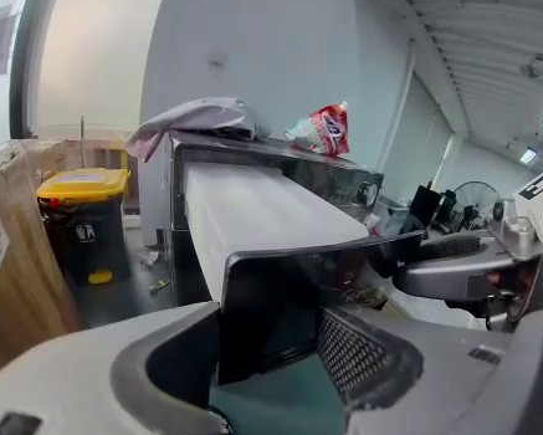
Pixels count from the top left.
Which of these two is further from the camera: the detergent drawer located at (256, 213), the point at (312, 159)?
I'd go with the point at (312, 159).
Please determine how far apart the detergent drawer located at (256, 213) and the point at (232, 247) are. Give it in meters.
Just about 0.047 meters.
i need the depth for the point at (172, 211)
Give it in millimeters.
269 millimeters from the camera.
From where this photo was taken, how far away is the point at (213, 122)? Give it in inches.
The depth is 14.7 inches.
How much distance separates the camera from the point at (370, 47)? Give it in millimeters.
Somewhere near 1199 millimeters.
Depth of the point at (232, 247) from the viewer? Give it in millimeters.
127 millimeters or so.
